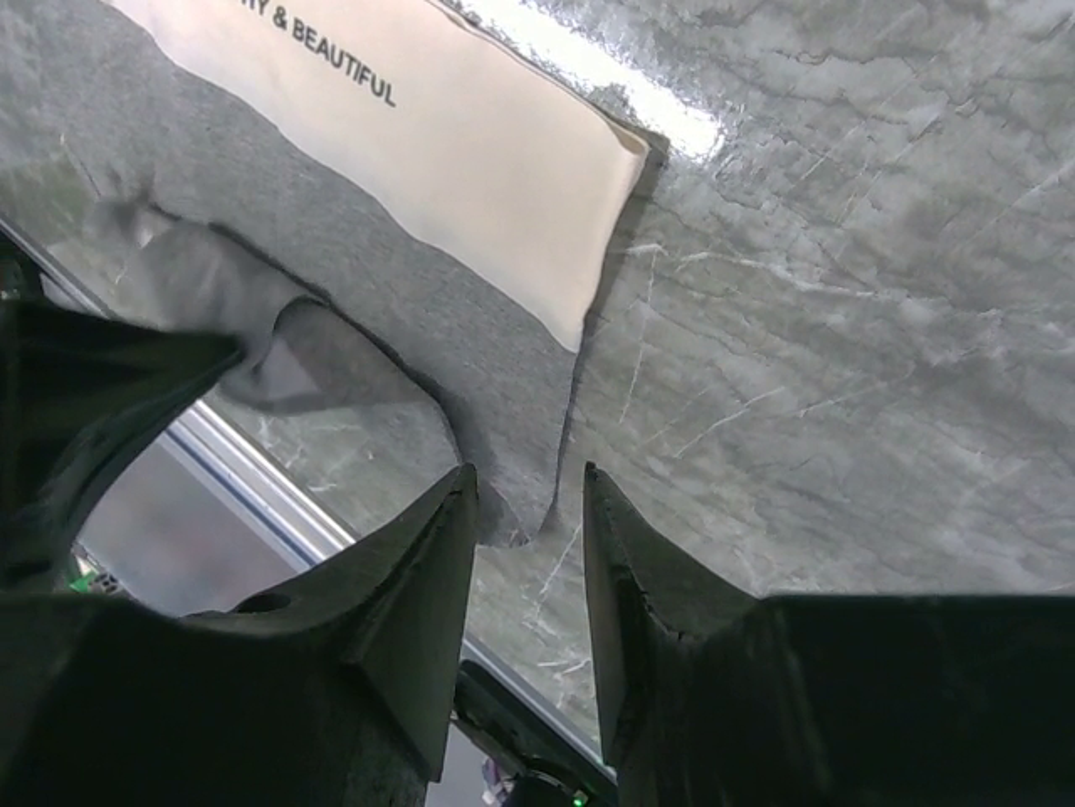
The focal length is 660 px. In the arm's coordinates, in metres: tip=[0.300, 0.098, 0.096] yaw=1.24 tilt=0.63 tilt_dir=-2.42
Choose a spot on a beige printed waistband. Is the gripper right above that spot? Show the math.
Beige printed waistband: pixel (454, 143)
Where the gripper would land: (681, 334)
Gap right in the image ≈ -0.085 m
Gap up in the image ≈ 0.049 m
Image right, in the arm's axes = (cos(yaw), sin(yaw)) = (cos(1.24), sin(1.24)) = (0.325, 0.946)
Image up, in the arm's axes = (-sin(yaw), cos(yaw)) = (-0.946, 0.325)
Move = gap right * image right + gap up * image up = -0.085 * (0.325, 0.946) + 0.049 * (-0.946, 0.325) = (-0.074, -0.064) m
Goal = tip + move = (0.300, 0.098) + (-0.074, -0.064) = (0.226, 0.034) m
Length of the move = sqrt((-0.074)^2 + (-0.064)^2) = 0.098 m
Lined up (within 0.02 m)? 0.098 >= 0.02, so no
